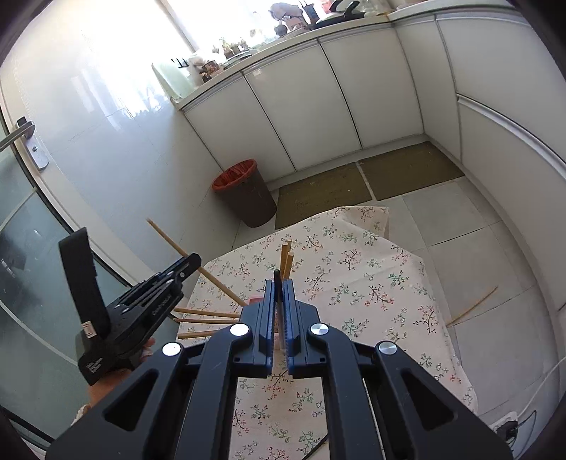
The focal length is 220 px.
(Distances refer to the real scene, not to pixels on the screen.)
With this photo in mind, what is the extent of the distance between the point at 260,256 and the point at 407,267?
1.222 feet

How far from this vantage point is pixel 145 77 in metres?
0.739

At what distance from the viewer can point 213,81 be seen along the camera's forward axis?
864 mm

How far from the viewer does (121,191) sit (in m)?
0.599

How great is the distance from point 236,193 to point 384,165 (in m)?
0.796

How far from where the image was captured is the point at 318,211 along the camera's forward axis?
3.426ft

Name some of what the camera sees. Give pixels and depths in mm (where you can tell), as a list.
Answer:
- thin dark-handled utensil (277, 280)
- loose chopstick (471, 308)
- floral table (353, 276): 425 mm

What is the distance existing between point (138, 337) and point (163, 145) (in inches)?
37.79

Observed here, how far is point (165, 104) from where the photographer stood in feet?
2.850

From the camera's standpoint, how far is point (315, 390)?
0.979 feet

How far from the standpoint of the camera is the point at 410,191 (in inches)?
33.24

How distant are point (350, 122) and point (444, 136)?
499 millimetres

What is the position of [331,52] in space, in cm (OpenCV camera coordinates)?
(24.5, -85.0, 73.5)

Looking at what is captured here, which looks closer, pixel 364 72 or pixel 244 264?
pixel 244 264

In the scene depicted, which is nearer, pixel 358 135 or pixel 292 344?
pixel 292 344

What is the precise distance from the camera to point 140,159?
70.4cm

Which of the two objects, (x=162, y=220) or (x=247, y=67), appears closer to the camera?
(x=162, y=220)

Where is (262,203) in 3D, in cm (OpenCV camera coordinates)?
(-8.6, -15.7, 112.4)
